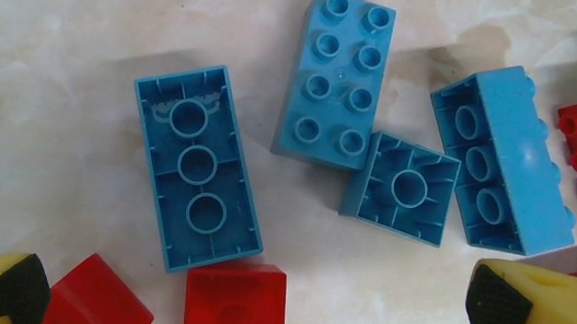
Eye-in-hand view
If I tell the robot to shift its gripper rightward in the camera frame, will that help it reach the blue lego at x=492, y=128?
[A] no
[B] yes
B
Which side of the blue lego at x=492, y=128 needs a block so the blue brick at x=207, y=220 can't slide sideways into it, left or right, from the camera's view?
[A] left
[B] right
A
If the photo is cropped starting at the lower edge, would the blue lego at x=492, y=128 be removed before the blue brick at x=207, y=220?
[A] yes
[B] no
B
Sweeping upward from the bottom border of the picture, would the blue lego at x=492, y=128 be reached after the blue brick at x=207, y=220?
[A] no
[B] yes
B
